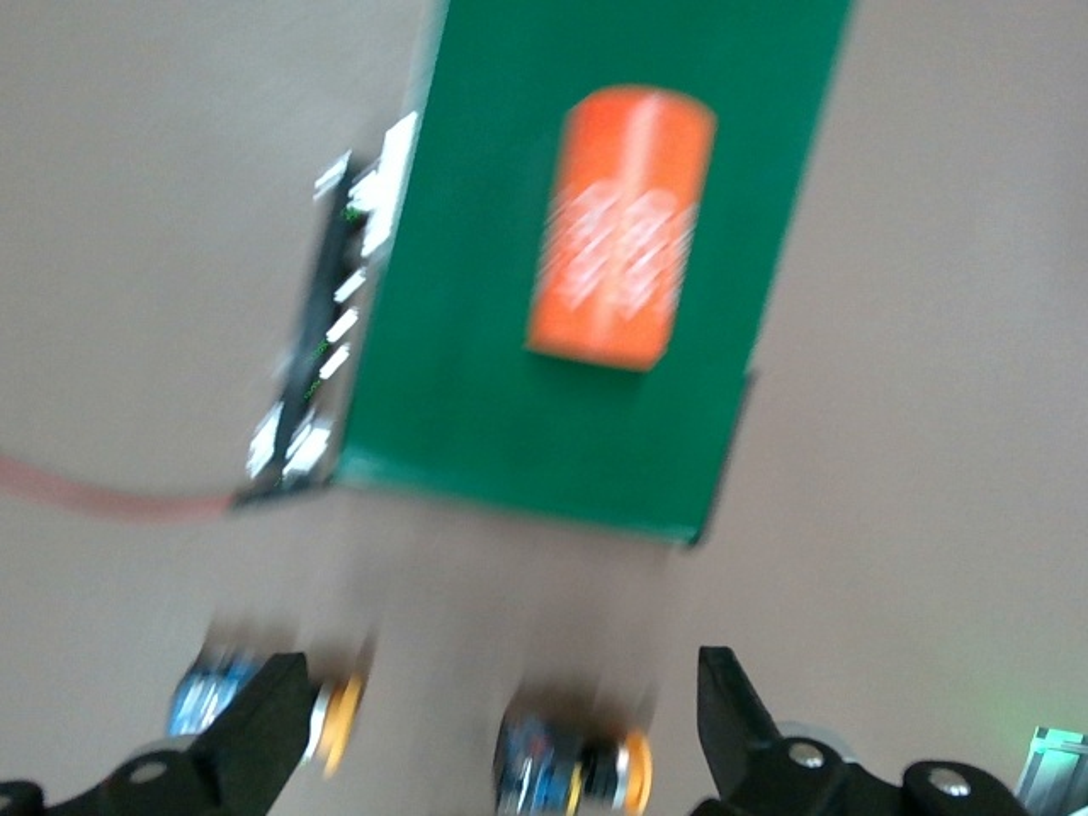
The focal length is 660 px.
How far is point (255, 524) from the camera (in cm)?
30.9
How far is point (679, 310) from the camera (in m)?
0.256
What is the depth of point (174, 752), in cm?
10.8
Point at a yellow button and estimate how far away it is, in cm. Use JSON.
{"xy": [580, 767], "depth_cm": 33.1}
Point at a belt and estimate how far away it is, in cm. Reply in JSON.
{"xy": [510, 340], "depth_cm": 24.8}
